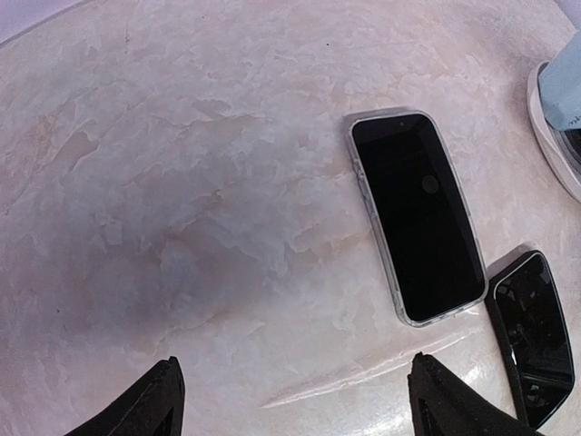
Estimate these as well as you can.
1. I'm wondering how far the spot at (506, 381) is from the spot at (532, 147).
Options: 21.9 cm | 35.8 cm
21.9 cm
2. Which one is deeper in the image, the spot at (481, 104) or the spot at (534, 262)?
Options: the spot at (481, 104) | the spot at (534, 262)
the spot at (481, 104)
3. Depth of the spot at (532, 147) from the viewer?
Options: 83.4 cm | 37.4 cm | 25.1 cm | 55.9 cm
25.1 cm
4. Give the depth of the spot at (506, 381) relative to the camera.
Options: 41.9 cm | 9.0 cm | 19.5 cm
19.5 cm
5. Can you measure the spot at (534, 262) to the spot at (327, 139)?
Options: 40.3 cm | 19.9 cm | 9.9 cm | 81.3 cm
19.9 cm
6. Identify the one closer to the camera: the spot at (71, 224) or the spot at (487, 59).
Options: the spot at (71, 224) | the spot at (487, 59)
the spot at (71, 224)
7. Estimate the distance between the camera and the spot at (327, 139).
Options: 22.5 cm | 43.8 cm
22.5 cm
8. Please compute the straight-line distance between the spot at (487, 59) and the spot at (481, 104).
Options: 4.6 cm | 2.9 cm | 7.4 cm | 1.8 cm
7.4 cm
